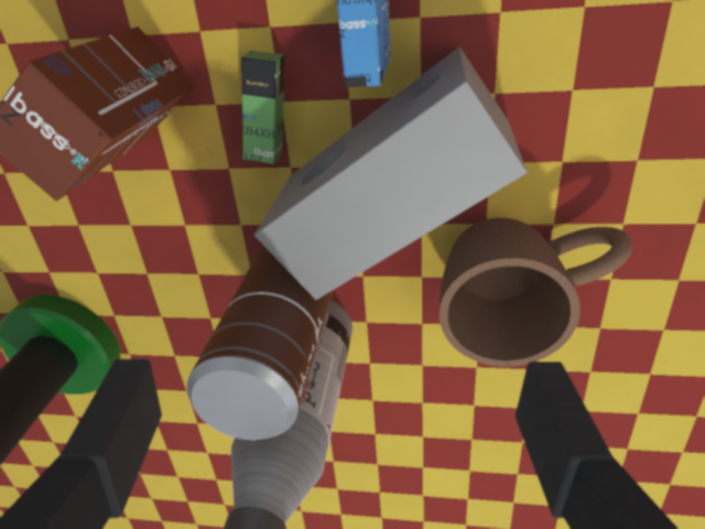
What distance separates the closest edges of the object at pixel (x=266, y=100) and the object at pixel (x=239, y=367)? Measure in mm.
Approximately 45 millimeters.

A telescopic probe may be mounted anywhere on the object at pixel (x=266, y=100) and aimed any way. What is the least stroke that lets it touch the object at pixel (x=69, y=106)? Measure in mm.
Approximately 33 millimeters.

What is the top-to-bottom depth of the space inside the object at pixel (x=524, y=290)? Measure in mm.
Approximately 52 millimeters.

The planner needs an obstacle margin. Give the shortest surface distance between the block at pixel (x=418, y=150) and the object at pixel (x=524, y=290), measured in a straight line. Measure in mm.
Approximately 37 millimeters.

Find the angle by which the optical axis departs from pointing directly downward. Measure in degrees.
Approximately 33 deg.

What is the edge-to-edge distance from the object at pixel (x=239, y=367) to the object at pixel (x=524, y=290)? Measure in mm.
Approximately 64 millimeters.

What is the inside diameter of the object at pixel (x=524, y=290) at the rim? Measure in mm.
Approximately 64 millimeters.

